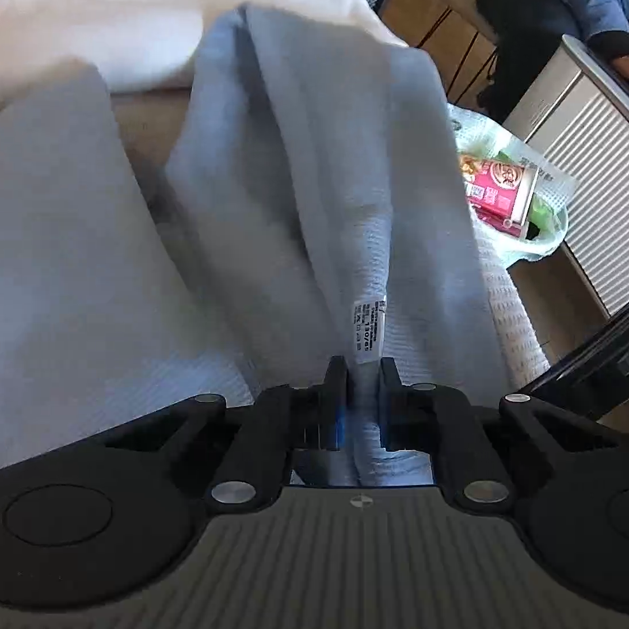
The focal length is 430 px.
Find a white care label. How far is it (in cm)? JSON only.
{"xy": [367, 313], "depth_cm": 14.9}
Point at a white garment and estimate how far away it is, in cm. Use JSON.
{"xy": [63, 6], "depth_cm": 19.0}
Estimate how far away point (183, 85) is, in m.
0.241
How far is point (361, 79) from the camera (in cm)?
17.6
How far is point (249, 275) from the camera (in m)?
0.166
